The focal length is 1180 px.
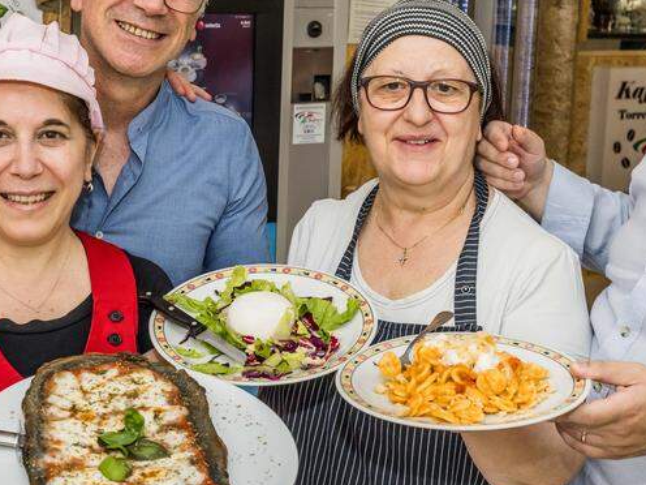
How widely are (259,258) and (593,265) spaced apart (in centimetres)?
68

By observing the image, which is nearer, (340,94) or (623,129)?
(340,94)

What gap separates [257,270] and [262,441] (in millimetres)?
408

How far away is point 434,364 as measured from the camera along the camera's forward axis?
5.54 ft

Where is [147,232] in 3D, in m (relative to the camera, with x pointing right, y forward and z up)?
(-0.33, 2.22, 0.02)

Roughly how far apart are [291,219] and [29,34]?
9.93ft

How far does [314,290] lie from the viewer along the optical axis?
6.57ft

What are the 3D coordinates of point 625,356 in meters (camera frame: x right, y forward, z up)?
(0.48, 1.92, -0.18)

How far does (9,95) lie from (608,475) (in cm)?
114

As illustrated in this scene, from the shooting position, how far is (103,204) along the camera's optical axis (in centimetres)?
222

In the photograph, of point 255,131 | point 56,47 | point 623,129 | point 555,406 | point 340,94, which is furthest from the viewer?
point 623,129

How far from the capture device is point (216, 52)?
14.4 ft

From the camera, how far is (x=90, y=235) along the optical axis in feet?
6.93

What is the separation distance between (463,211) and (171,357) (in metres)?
0.56

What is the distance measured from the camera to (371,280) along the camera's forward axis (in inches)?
80.9

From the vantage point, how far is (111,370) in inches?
71.4

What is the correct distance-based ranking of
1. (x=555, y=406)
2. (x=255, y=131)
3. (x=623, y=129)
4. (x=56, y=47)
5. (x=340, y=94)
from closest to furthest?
(x=555, y=406) < (x=56, y=47) < (x=340, y=94) < (x=255, y=131) < (x=623, y=129)

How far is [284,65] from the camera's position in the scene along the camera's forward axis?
4539 millimetres

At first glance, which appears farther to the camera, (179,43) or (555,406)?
(179,43)

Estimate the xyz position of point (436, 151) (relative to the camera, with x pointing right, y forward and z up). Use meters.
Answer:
(0.18, 1.94, 0.15)

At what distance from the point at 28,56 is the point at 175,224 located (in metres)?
0.52

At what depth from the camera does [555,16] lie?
326 inches

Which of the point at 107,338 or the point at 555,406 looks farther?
the point at 107,338
